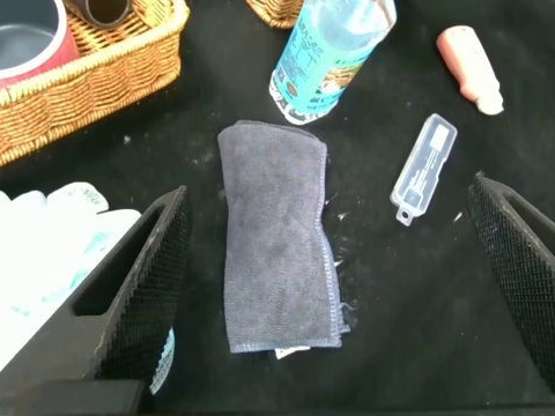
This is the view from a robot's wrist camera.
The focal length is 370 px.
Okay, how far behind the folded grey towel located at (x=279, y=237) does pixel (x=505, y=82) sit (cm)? 18.8 cm
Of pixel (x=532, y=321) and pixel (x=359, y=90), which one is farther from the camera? pixel (x=359, y=90)
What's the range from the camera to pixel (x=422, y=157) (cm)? 38.3 cm
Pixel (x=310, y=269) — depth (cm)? 28.8 cm
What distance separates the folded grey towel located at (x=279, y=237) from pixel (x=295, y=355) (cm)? 9.0 cm
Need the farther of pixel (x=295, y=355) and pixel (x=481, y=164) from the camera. pixel (x=481, y=164)
